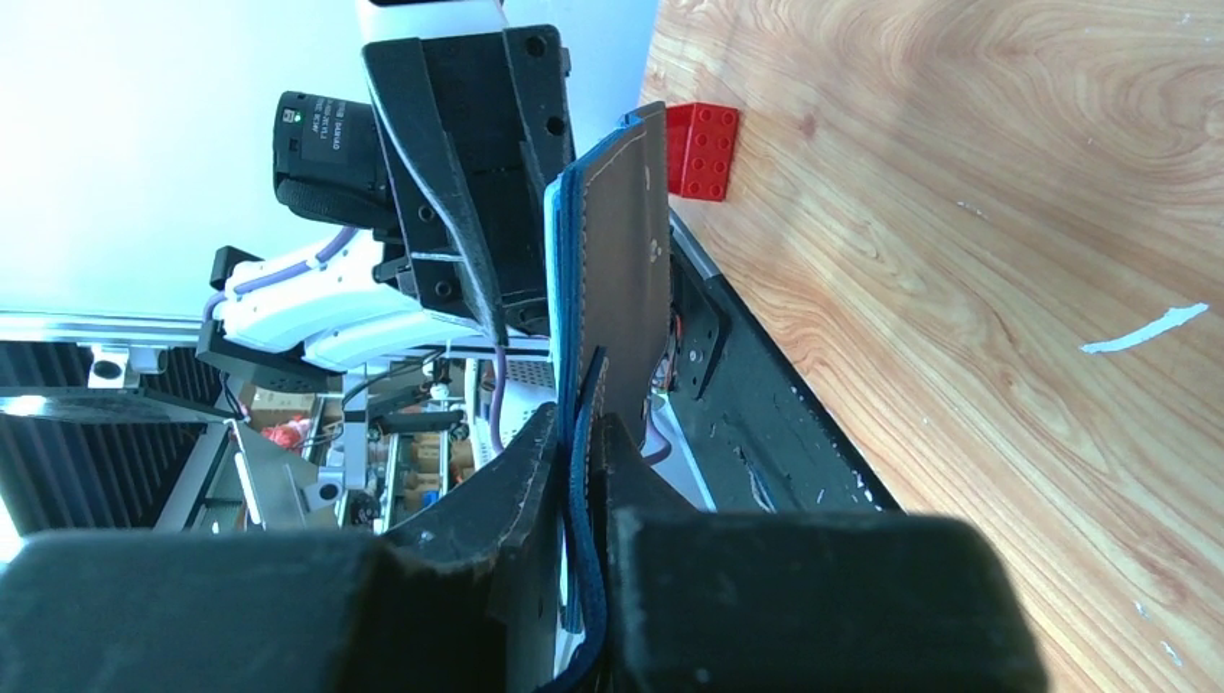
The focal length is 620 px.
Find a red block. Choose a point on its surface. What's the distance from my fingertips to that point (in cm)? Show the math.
Where the fingertips would meet: at (580, 418), depth ≈ 14.9 cm
Red block: at (703, 123), depth ≈ 42.3 cm
Ahead = object depth − fingertip depth = 42.3 − 14.9 = 27.4 cm
Right of the fingertips ≈ 7.3 cm
Down from the fingertips ≈ -16.8 cm
Straight-line distance = √(ahead² + right² + down²) = √(27.4² + 7.3² + (-16.8)²) = 33.0 cm
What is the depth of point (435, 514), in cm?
8.2
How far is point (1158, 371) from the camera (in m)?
0.170
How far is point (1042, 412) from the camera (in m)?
0.202
